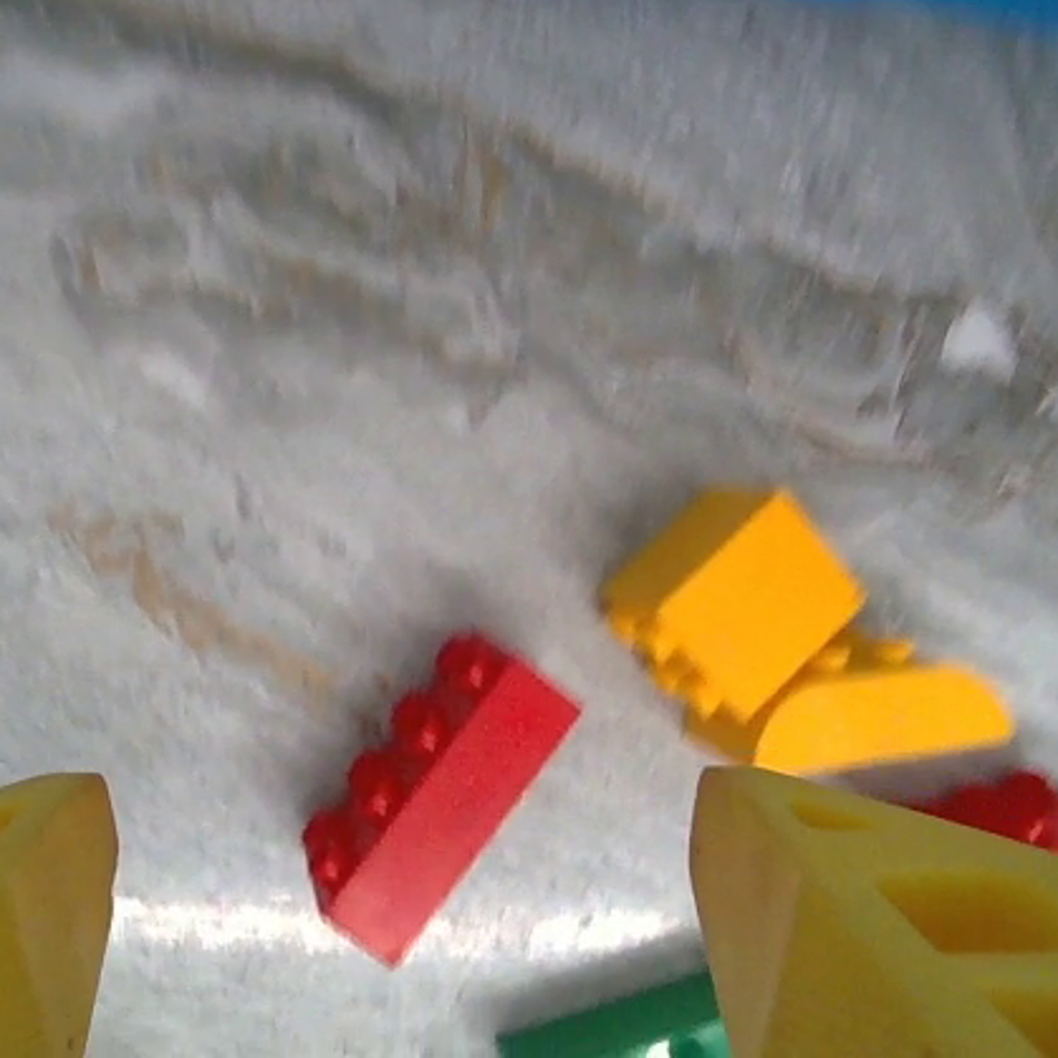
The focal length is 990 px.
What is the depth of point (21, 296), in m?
0.211
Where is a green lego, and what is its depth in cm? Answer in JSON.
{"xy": [667, 1021], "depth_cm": 22.5}
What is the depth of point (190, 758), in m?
0.217
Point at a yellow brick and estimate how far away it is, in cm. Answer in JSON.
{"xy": [741, 592], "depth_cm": 20.6}
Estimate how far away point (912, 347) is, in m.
0.248
